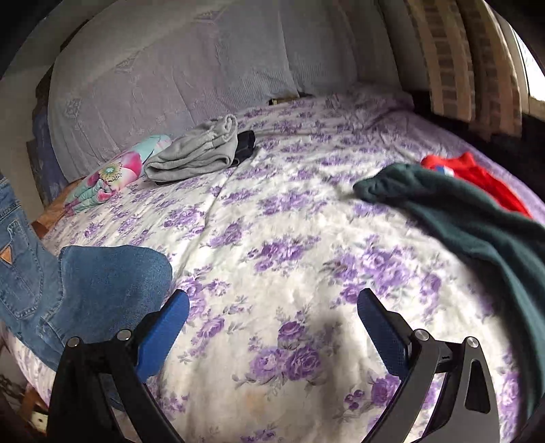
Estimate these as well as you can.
[request] Between the surface at <130, 243> and the surface at <330, 359>, what's the distance (inches)?
[reply] about 12 inches
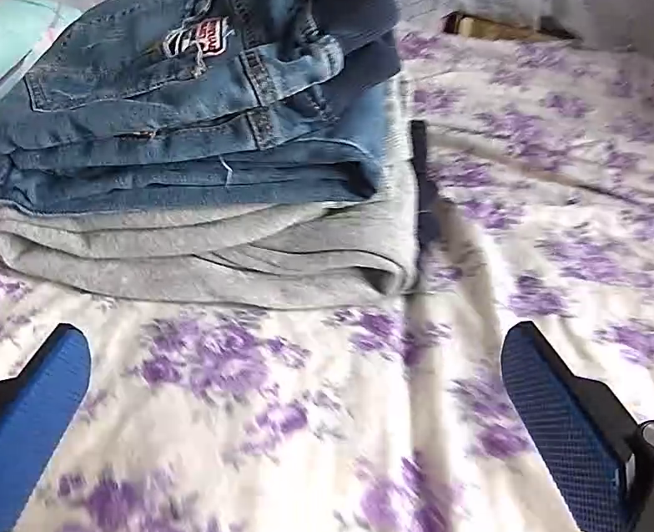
[request] Between the surface at <77, 27> and the surface at <642, 295>, what's the distance (inches)?
[reply] about 16 inches
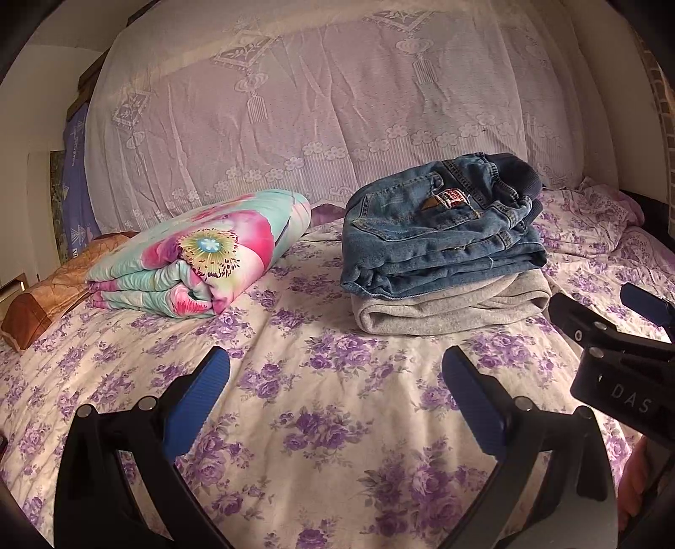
[request] Between the surface at <172, 367> and the surface at <411, 79>, what's the distance (inches)?
[reply] about 29 inches
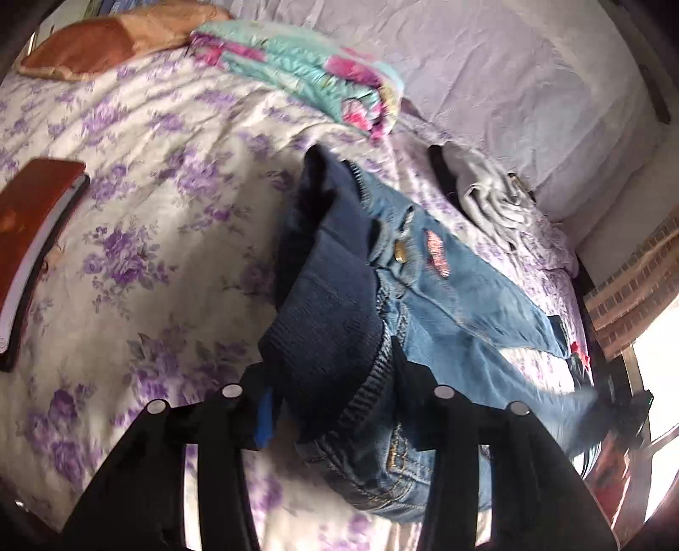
[request] Between the surface at <431, 416> and the surface at <167, 303>, what's the distance (inches)?
[reply] about 5 inches
